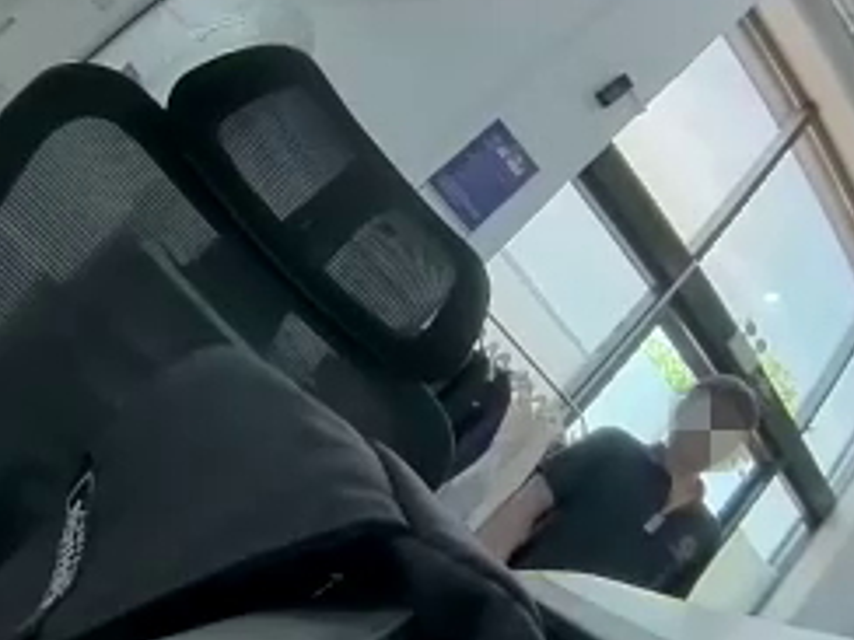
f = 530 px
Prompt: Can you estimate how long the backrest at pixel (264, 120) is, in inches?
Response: Approximately 14.0 in

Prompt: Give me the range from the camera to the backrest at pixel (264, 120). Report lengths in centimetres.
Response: Approximately 44.4 cm

